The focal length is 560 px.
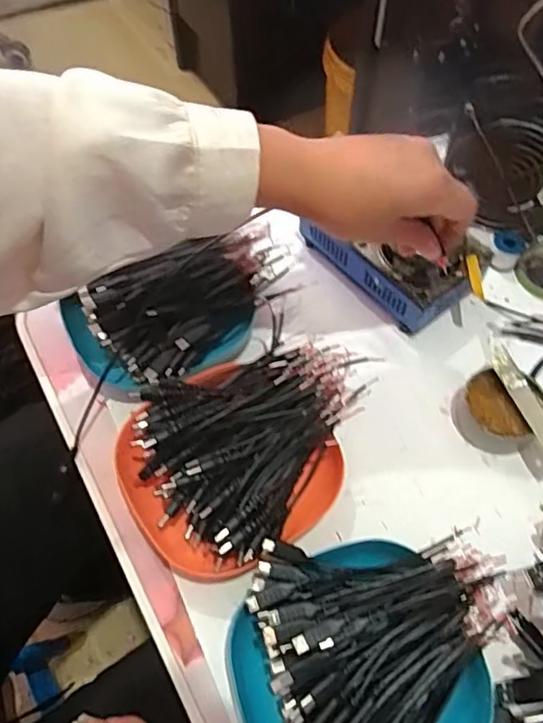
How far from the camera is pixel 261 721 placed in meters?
0.326

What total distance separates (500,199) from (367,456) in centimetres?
28.3

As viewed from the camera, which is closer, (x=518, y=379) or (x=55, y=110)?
(x=55, y=110)

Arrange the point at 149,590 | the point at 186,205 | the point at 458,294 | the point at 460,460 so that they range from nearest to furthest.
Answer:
the point at 186,205
the point at 149,590
the point at 460,460
the point at 458,294

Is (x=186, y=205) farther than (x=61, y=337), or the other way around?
(x=61, y=337)

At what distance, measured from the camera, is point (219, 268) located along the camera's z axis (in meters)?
0.455

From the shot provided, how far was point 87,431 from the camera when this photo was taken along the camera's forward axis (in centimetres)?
42.9

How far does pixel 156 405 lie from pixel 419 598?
0.215 metres

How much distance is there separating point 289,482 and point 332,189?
184mm

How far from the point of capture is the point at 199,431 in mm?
376

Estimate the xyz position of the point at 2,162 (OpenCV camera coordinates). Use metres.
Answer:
(-0.129, -0.096, 0.292)

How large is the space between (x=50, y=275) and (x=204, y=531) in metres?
0.181

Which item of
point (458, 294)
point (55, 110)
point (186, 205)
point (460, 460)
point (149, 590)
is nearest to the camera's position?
point (55, 110)

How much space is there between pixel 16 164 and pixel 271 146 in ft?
0.442

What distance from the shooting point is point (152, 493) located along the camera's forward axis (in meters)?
0.394

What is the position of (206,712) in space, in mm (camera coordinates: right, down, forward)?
(-38, 213, 333)

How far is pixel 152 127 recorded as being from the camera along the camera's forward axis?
308 mm

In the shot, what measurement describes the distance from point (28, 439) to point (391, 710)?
0.318 m

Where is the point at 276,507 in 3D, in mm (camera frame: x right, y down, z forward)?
(5, 94, 356)

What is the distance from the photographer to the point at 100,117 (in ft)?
0.978

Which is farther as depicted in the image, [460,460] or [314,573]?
[460,460]

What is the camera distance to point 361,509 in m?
0.397

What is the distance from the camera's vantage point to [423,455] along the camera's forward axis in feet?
1.384
